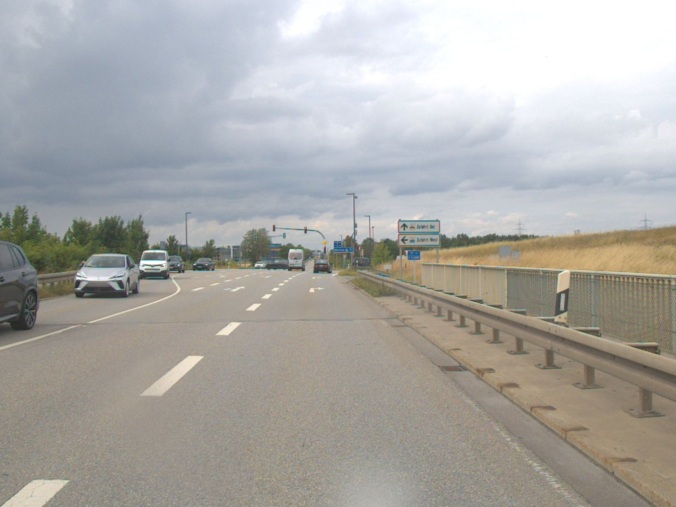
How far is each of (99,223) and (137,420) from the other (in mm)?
76545

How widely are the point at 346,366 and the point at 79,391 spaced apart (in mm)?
3669

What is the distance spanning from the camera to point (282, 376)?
913cm

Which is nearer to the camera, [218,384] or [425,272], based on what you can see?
[218,384]

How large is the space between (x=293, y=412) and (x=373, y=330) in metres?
8.26

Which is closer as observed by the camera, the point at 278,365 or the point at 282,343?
the point at 278,365

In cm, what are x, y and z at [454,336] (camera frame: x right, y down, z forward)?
(210, 143, 1298)

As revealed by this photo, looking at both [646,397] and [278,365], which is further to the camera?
[278,365]

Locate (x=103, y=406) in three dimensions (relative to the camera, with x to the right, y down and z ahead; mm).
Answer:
(-2398, 1489, 7316)

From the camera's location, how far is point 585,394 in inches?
294

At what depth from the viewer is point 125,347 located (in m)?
12.0

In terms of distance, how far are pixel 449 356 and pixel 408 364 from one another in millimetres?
1081

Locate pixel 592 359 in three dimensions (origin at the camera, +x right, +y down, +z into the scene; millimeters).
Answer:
(2422, 960, 6832)

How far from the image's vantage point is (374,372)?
9.61m

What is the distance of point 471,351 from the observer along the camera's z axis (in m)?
11.0

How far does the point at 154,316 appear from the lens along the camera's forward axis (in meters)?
18.5

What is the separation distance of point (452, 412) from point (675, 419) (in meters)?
2.02

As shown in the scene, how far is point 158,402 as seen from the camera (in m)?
7.55

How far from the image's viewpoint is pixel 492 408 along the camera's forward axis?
7341mm

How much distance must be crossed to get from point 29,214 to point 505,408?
4913 centimetres

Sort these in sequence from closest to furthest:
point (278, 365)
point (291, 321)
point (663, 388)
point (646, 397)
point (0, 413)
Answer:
point (663, 388) < point (646, 397) < point (0, 413) < point (278, 365) < point (291, 321)

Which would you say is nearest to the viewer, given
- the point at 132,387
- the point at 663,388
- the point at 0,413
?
the point at 663,388

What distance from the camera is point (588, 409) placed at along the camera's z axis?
6.80 m
